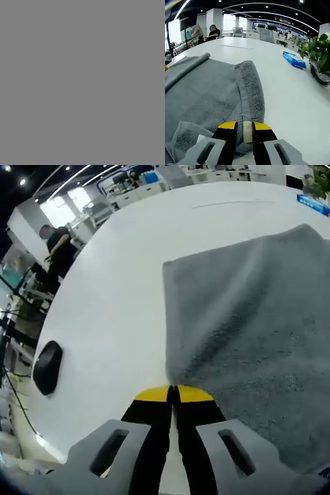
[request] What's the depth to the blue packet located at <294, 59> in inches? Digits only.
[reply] 13.0
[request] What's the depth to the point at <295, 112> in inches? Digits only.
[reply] 5.3
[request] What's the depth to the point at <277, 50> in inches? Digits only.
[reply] 22.0
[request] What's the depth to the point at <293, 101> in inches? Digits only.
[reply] 6.3
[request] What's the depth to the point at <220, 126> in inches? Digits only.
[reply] 3.1
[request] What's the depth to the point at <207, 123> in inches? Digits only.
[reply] 4.0
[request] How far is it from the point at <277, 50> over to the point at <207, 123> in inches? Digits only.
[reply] 26.5
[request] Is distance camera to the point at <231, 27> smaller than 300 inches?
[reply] Yes
